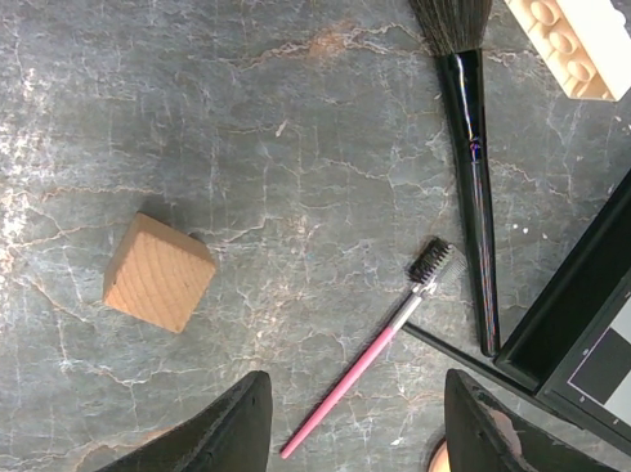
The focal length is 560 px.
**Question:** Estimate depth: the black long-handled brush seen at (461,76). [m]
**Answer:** Roughly 0.230 metres from the viewpoint.

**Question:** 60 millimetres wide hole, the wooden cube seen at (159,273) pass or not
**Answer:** Yes

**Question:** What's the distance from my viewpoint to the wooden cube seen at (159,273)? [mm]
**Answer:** Looks like 196 millimetres.

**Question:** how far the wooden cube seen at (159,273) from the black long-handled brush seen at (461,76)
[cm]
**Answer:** Looks like 14.5 centimetres.

